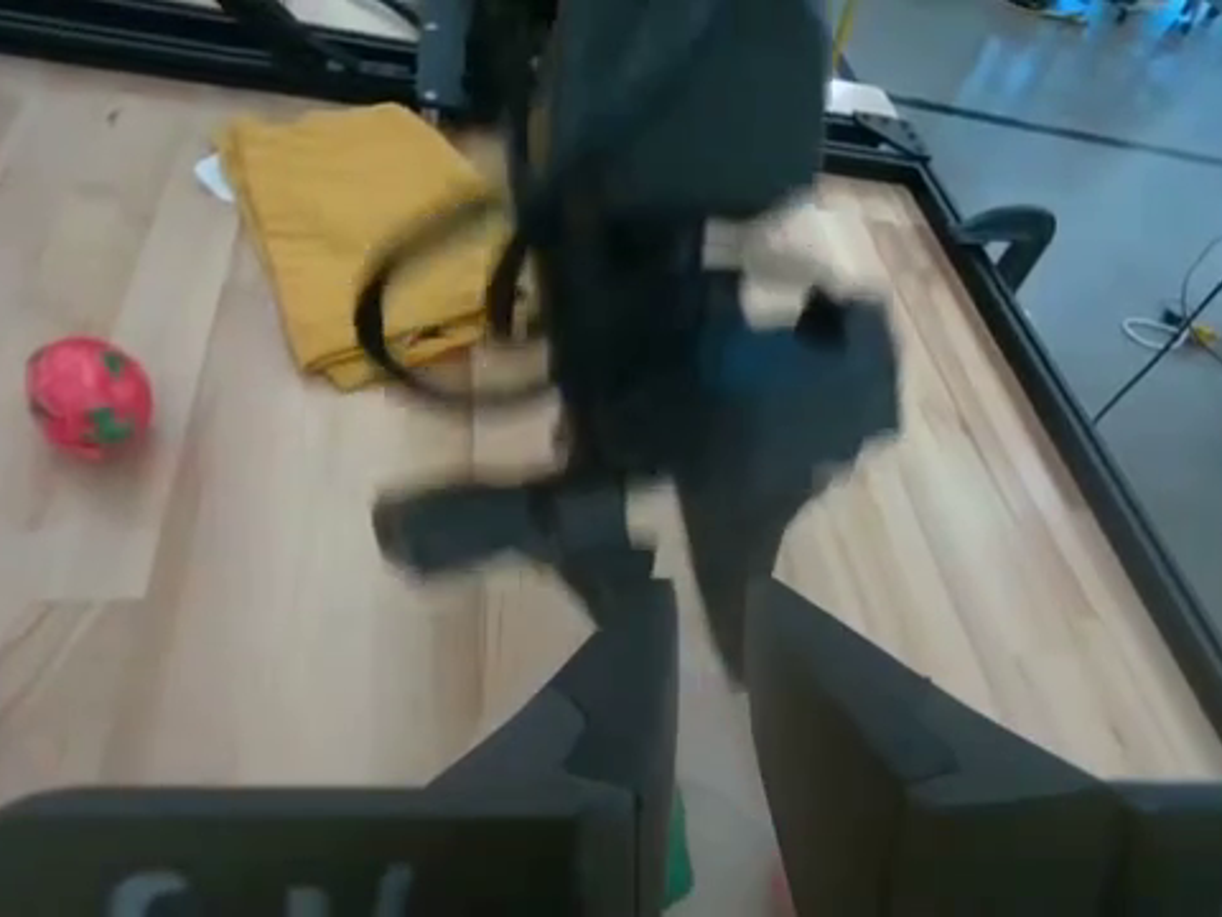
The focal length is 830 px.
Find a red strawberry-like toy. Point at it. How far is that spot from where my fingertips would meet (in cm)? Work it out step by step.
Where the fingertips would meet: at (725, 606), depth ≈ 10.9 cm
Red strawberry-like toy: at (85, 378), depth ≈ 35.3 cm
Ahead = object depth − fingertip depth = 35.3 − 10.9 = 24.4 cm
Right of the fingertips ≈ -25.0 cm
Down from the fingertips ≈ -5.5 cm
Distance = √(ahead² + right² + down²) = √(24.4² + (-25.0)² + (-5.5)²) = 35.4 cm
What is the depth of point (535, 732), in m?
0.07
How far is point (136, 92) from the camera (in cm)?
55.3
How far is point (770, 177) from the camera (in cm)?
17.9
